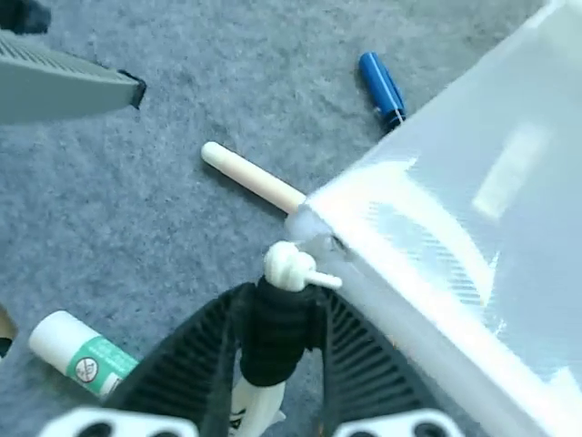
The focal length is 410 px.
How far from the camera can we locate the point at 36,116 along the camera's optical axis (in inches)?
4.87

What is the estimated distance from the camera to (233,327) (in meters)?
0.11

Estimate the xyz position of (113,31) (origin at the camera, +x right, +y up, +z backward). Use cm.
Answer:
(-11.4, 11.3, -24.9)

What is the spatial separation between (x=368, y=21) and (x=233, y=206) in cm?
14.2

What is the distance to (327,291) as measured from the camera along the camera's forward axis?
0.400 ft

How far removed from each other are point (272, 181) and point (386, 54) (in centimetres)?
10.7

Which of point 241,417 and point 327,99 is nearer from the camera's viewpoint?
point 241,417

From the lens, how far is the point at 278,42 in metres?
0.24

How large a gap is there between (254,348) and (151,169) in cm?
13.2

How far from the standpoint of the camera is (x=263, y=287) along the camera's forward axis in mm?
119

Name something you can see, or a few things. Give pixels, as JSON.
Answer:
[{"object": "white knotted cord", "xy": [291, 266]}]

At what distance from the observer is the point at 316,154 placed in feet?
0.71

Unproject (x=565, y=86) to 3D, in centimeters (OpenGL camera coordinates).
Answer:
(14.8, 7.4, -23.0)

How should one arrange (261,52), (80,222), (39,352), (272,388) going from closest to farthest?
1. (272,388)
2. (39,352)
3. (80,222)
4. (261,52)

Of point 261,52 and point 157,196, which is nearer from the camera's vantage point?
point 157,196

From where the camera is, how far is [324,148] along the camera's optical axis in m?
0.22

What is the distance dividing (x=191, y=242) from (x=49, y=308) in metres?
0.07

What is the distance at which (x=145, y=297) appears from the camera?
0.19 m
